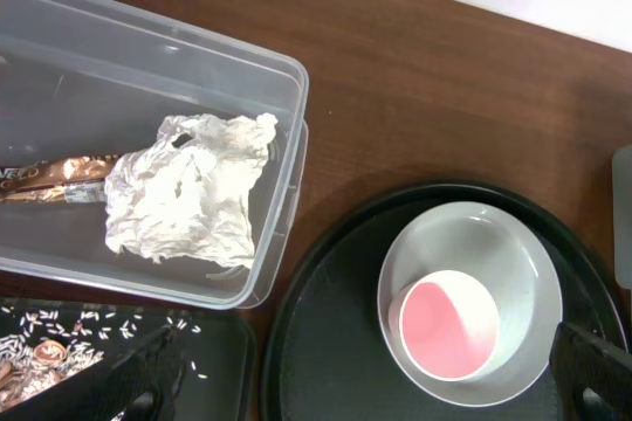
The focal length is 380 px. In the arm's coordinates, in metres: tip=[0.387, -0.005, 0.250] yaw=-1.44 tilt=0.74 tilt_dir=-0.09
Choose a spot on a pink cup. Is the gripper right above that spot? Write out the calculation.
Pink cup: at (444, 317)
Going straight down, the gripper lands at: (310, 320)
Error right in the picture ≈ 0.094 m
Error up in the picture ≈ 0.005 m
Picture right, in the arm's axes = (cos(yaw), sin(yaw)) = (cos(-1.44), sin(-1.44)) = (0.130, -0.991)
Picture up, in the arm's axes = (-sin(yaw), cos(yaw)) = (0.991, 0.130)
Move = error right · picture right + error up · picture up = 0.094 · (0.130, -0.991) + 0.005 · (0.991, 0.130) = (0.017, -0.093) m
New position = tip + move = (0.387, -0.005) + (0.017, -0.093) = (0.404, -0.098) m
Length of the move = √(0.017² + (-0.093)²) = 0.095 m
Lined up (within 0.02 m)? 0.095 ≥ 0.02, so no
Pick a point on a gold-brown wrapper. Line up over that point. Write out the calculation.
Gold-brown wrapper: at (63, 180)
Going straight down, the gripper lands at: (310, 320)
Error right in the picture ≈ -0.200 m
Error up in the picture ≈ 0.103 m
Picture right, in the arm's axes = (cos(yaw), sin(yaw)) = (cos(-1.44), sin(-1.44)) = (0.130, -0.991)
Picture up, in the arm's axes = (-sin(yaw), cos(yaw)) = (0.991, 0.130)
Move = error right · picture right + error up · picture up = -0.200 · (0.130, -0.991) + 0.103 · (0.991, 0.130) = (0.076, 0.212) m
New position = tip + move = (0.387, -0.005) + (0.076, 0.212) = (0.463, 0.207) m
Length of the move = √(0.076² + 0.212²) = 0.225 m
Already lined up (within 0.02 m)? 0.225 ≥ 0.02, so no
